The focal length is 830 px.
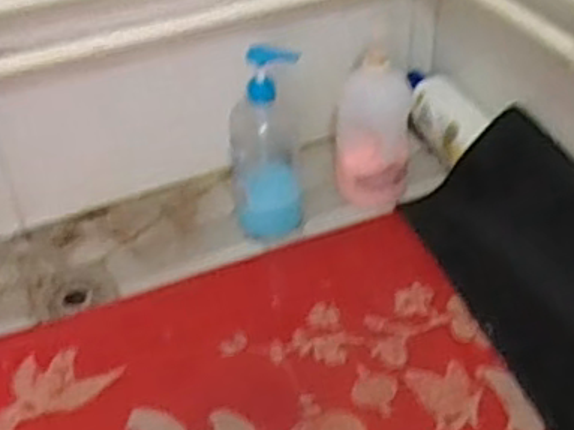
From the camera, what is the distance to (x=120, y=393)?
94.2cm

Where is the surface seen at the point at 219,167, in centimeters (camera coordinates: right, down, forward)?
(-10.2, -7.2, 125.5)

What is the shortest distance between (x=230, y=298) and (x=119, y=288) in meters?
0.15

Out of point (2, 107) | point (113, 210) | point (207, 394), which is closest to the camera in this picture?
point (207, 394)

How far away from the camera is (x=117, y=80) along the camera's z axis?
3.700 feet

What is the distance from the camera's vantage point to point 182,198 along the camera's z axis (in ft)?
3.97

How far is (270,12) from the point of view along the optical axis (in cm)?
113.6

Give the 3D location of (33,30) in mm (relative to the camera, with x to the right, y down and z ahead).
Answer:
(-312, -227, 1026)

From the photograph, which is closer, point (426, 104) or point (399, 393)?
point (399, 393)

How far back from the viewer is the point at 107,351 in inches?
38.94

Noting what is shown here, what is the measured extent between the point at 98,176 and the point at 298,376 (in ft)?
1.46

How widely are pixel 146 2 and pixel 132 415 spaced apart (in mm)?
531

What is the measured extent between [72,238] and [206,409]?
35.3 cm

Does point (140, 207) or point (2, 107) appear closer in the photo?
point (2, 107)

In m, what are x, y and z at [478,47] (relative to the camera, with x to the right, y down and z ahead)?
(0.270, -0.236, 1.169)

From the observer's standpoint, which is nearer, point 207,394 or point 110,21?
point 207,394

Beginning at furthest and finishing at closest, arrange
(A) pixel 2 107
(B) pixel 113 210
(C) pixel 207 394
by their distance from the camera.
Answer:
(B) pixel 113 210
(A) pixel 2 107
(C) pixel 207 394

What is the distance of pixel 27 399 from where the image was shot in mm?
941

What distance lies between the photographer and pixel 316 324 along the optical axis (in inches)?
39.31

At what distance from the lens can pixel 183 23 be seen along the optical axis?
3.685 feet

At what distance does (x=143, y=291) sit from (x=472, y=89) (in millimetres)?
552

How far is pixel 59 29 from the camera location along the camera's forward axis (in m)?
1.04

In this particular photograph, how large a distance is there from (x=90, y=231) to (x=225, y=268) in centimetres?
20.2
